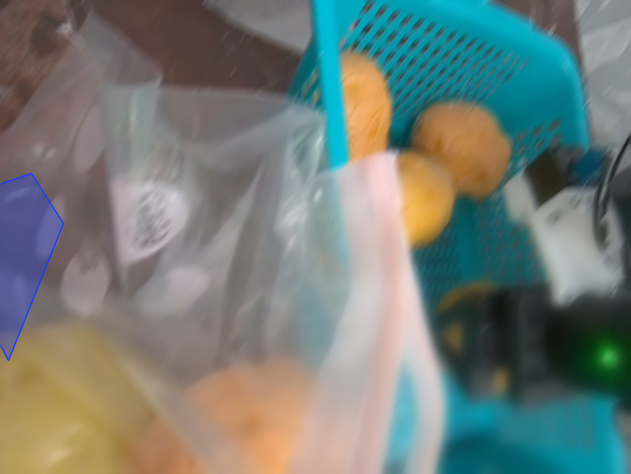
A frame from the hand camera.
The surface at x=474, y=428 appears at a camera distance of 0.42 meters.
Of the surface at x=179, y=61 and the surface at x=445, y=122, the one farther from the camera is the surface at x=445, y=122.
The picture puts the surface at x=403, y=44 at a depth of 0.34 meters.
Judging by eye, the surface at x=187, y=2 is 0.34 meters from the camera.
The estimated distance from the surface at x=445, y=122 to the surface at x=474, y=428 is 0.25 meters.
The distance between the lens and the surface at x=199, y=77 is 0.33 meters.
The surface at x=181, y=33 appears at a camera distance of 0.33 meters.
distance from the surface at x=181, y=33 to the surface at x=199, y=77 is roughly 0.03 meters
